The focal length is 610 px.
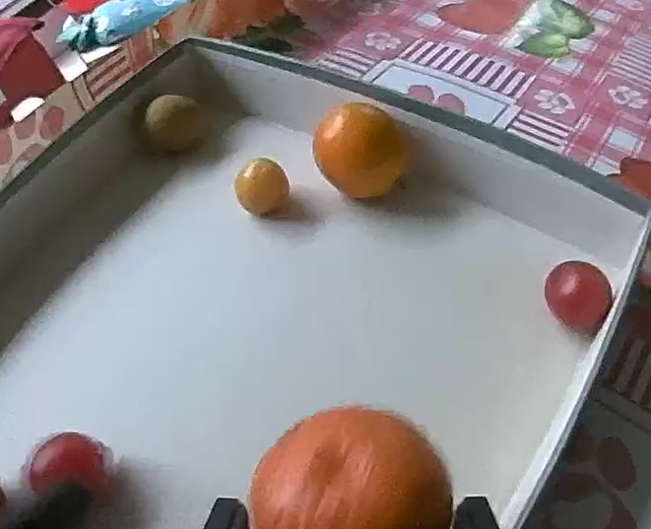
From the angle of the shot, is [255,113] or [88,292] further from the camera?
[255,113]

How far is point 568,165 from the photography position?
0.19 meters

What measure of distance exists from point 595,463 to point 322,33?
0.26 meters

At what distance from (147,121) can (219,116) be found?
0.123 feet

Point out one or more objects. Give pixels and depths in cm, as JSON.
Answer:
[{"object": "orange", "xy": [351, 495], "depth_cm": 9.1}]

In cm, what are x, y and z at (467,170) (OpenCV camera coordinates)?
(5.2, -3.5, 21.9)

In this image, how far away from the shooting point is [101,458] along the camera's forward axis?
0.16 meters

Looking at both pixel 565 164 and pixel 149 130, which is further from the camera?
pixel 149 130

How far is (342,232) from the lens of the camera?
0.22m

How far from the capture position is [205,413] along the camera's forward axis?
0.588ft

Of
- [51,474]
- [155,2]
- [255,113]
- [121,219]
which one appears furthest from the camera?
[155,2]

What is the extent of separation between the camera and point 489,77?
28.5 cm

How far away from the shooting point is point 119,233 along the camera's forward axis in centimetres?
23.1

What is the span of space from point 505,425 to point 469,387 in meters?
0.02

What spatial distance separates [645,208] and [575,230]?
29 millimetres

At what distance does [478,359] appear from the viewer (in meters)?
0.18

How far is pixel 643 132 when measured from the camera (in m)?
0.25

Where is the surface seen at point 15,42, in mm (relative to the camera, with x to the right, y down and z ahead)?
(-551, -418, 940)
